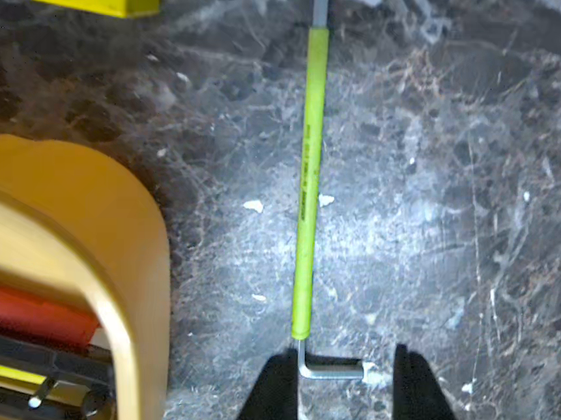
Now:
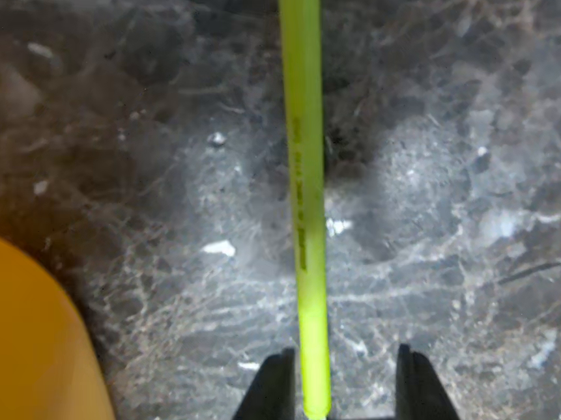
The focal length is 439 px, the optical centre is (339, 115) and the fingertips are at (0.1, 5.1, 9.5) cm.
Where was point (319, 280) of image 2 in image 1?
[311, 238]
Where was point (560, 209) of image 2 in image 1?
[460, 205]
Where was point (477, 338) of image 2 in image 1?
[410, 297]
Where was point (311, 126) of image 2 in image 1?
[316, 130]
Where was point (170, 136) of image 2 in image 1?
[238, 131]
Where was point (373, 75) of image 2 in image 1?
[352, 109]
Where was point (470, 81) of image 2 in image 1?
[405, 118]
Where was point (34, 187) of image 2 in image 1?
[158, 152]
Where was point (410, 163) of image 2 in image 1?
[370, 163]
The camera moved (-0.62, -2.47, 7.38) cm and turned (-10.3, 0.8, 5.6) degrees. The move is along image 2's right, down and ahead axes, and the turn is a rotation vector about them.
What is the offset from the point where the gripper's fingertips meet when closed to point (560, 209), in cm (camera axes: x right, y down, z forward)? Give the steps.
In image 1: (460, 205)
Lens distortion: small
With the camera's turn undone = (460, 205) rotated by (10.3, -0.8, -5.6) degrees = (456, 113)
Shift in x = 456 - 560 = -104 px
Pixels from centre = 456 - 339 = 117 px
Depth = (focal length * move right - pixels from centre * move ahead) / shift = (439 * (-0.62) - 117 * 7.38) / (-104) = (-272.18 - 863.46) / (-104) = -1135.64 / (-104) = 10.9 cm
Right of the camera: about 5.5 cm
Down from the camera: about 2.2 cm
Offset = (right, down, depth) - fingertips = (5.5, 2.2, 10.9) - (0.1, 5.1, 9.5) = (5.4, -2.9, 1.4) cm
If I closed now, would that point be between the fingertips? no
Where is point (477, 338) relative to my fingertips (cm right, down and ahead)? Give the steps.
In image 1: (410, 297)
Lens distortion: small
With the camera's turn undone = (410, 297) rotated by (10.3, -0.8, -5.6) degrees = (413, 203)
Shift in y = 203 - 338 = -135 px
Pixels from centre = 203 - 115 = 88 px
Depth = (focal length * move down - pixels from centre * move ahead) / shift = (439 * (-2.47) - 88 * 7.38) / (-135) = (-1084.33 - 649.44) / (-135) = -1733.77 / (-135) = 12.8 cm
Right of the camera: about 4.0 cm
Down from the camera: about 6.1 cm
Offset = (right, down, depth) - fingertips = (4.0, 6.1, 12.8) - (0.1, 5.1, 9.5) = (3.9, 1.0, 3.3) cm
If I closed now, would that point be between the fingertips? no
